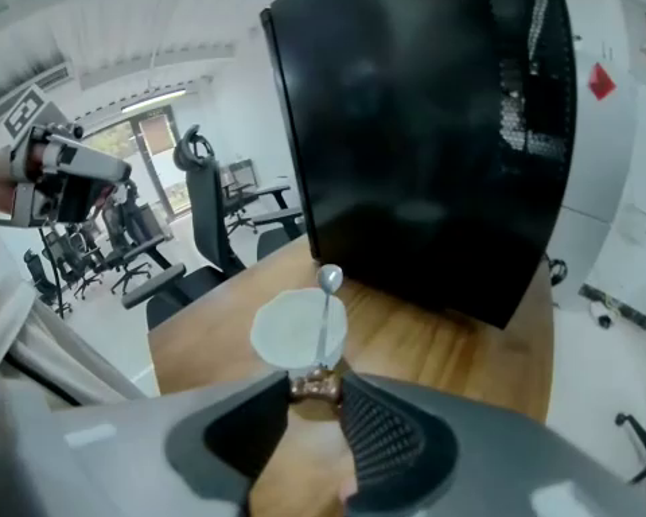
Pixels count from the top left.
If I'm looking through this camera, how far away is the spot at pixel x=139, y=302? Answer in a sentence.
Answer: The distance from the camera to the spot at pixel x=139, y=302 is 18.8 in.
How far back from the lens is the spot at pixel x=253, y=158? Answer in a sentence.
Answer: The z-distance from the camera to the spot at pixel x=253, y=158 is 138.3 in.
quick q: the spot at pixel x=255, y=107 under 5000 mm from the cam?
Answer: yes
